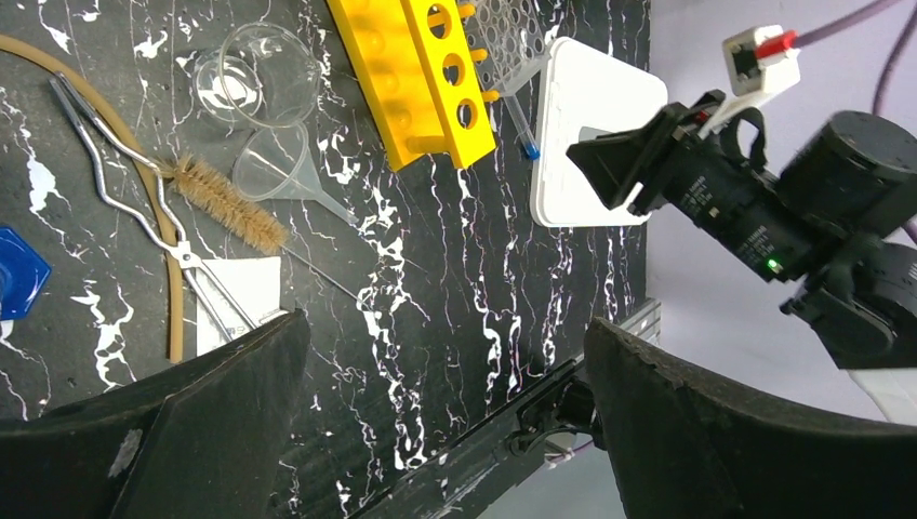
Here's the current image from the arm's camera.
fingertip-to-blue cap at pixel [24, 267] distance (cm) = 25.2
remaining stroke from fingertips to the funnel at pixel [275, 146] (cm) = 19.9
